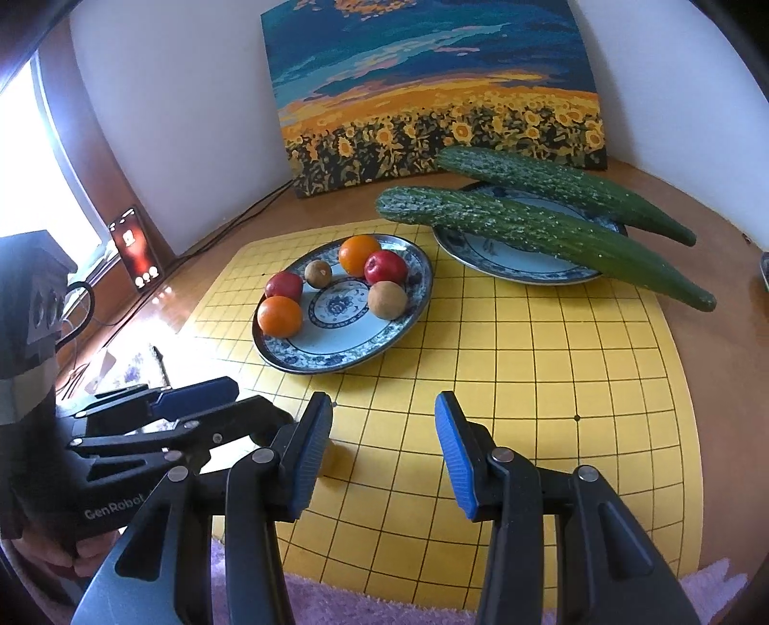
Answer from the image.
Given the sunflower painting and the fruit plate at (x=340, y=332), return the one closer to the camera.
fruit plate

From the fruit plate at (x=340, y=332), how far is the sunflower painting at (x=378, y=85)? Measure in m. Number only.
0.364

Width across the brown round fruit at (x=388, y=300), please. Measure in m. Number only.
0.026

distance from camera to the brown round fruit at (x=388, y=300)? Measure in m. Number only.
0.191

